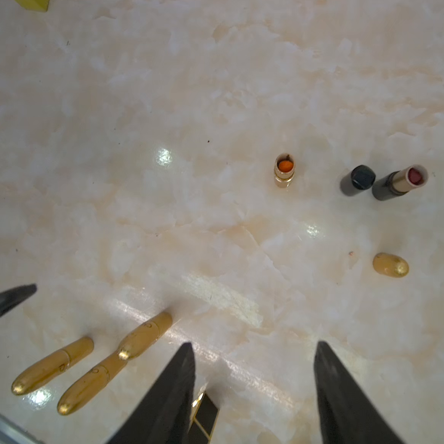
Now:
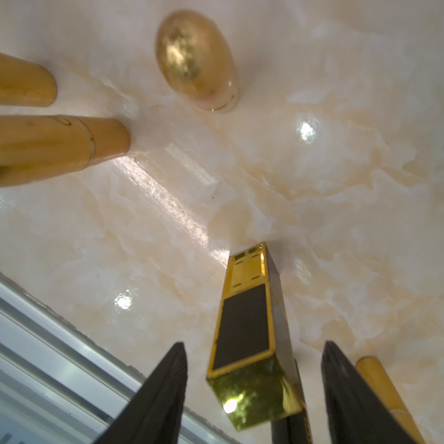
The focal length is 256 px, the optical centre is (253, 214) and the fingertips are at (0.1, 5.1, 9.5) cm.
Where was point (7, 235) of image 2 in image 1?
[71, 430]
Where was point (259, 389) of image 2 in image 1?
out of view
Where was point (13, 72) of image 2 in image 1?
[76, 350]
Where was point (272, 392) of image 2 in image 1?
out of view
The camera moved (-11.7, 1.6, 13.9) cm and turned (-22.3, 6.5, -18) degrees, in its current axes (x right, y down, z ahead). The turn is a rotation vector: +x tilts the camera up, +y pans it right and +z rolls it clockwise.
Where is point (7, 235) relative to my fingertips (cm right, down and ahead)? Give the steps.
In image 1: (71, 430)
Lens distortion: small
Without the rotation = (71, 430) rotated by (22.3, -6.5, 18) degrees = (22, 249)
Shift in x = 22 - 7 = 15 px
Pixels from centre = 22 - 253 = -231 px
Depth = (focal length × move right - pixels from centre × move ahead) / shift = (256 × (-11.7) - (-231) × 13.9) / 15 = (-2995.2 - (-3210.9)) / 15 = 215.7 / 15 = 14.4 cm
Right of the camera = (x - centre x) × depth / focal length = (7 - 253) × 14.4 / 256 = -13.8 cm
Down from the camera = (y - centre y) × depth / focal length = (235 - 214) × 14.4 / 256 = 1.2 cm
Offset = (right, down, depth) - fingertips = (-13.8, 1.2, 14.4) - (0.1, 5.1, 9.5) = (-13.9, -3.9, 4.9) cm
Is that point where the fingertips would close? no
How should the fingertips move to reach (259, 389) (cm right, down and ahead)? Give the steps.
In image 1: out of view, so can't triangulate
Estimated depth ≈ 7.5 cm
Right of the camera ≈ 0.2 cm
Down from the camera ≈ 4.8 cm
Offset = (right, down, depth) - fingertips = (0.2, 4.8, 7.5) - (0.1, 5.1, 9.5) = (0.1, -0.3, -2.0) cm
Is that point where the fingertips would close? maybe
